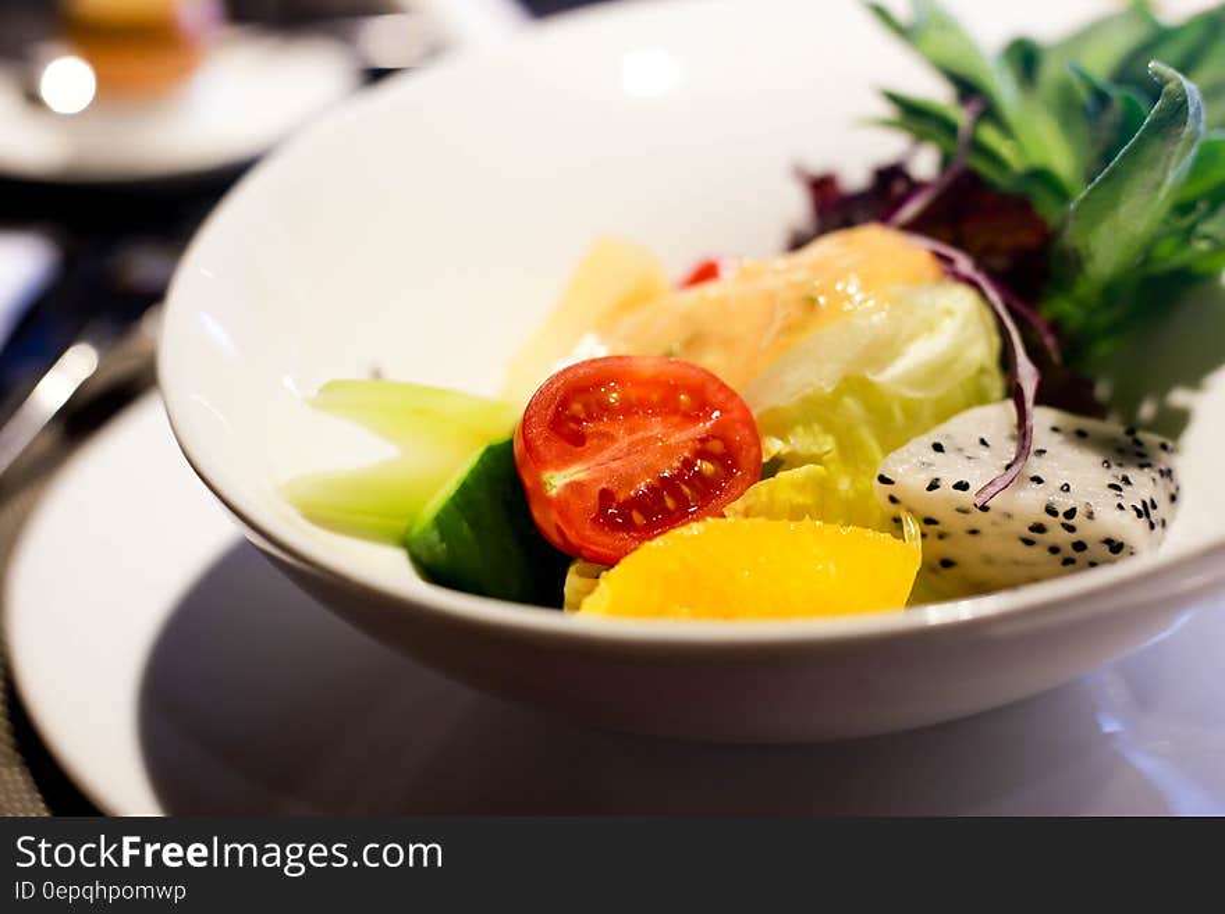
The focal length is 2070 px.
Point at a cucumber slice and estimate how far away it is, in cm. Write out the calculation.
Location: (487, 536)
Opposite edges: (447, 486), (546, 605)
Span in pixels = √((546 - 447)² + (605 - 486)²) = 155 px
Real span ≈ 1.8 cm
Distance = focal length × real span / span in pixels = 2070 × 1.8 / 155 = 24.0 cm
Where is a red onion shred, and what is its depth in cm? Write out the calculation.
Location: (1015, 352)
Opposite edges: (965, 252), (1023, 466)
Span in pixels = √((1023 - 965)² + (466 - 252)²) = 222 px
Real span ≈ 2.8 cm
Distance = focal length × real span / span in pixels = 2070 × 2.8 / 222 = 26.1 cm
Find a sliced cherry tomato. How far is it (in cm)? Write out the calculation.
Location: (632, 451)
Opposite edges: (524, 479), (755, 423)
Span in pixels = √((755 - 524)² + (479 - 423)²) = 238 px
Real span ≈ 2.8 cm
Distance = focal length × real span / span in pixels = 2070 × 2.8 / 238 = 24.4 cm
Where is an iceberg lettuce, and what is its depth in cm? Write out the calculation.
Location: (870, 397)
Opposite edges: (748, 497), (984, 302)
Span in pixels = √((984 - 748)² + (497 - 302)²) = 306 px
Real span ≈ 3.8 cm
Distance = focal length × real span / span in pixels = 2070 × 3.8 / 306 = 25.7 cm
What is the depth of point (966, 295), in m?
0.269
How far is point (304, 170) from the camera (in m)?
0.285
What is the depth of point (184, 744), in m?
0.232
